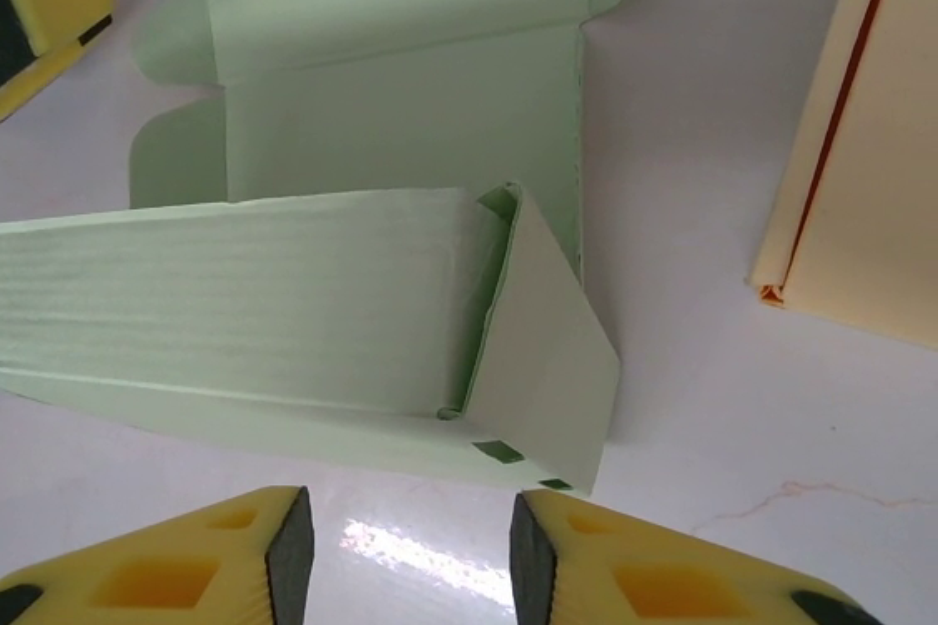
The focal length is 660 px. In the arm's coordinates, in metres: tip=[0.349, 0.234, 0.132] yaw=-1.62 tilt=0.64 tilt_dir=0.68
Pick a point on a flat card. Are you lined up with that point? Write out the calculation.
Flat card: pixel (854, 137)
Where the gripper would land if lowered straight down: (479, 469)
Offset right in the picture: about 0.063 m
Offset up in the picture: about 0.064 m
Picture right, in the arm's axes = (cos(yaw), sin(yaw)) = (cos(-1.62), sin(-1.62)) = (-0.049, -0.999)
Picture up, in the arm's axes = (-sin(yaw), cos(yaw)) = (0.999, -0.049)
Move = offset right * picture right + offset up * picture up = 0.063 * (-0.049, -0.999) + 0.064 * (0.999, -0.049) = (0.061, -0.066) m
Goal = tip + move = (0.349, 0.234) + (0.061, -0.066) = (0.410, 0.168) m
Distance to move = sqrt(0.061^2 + (-0.066)^2) = 0.090 m
Lined up (within 0.02 m)? 0.090 >= 0.02, so no
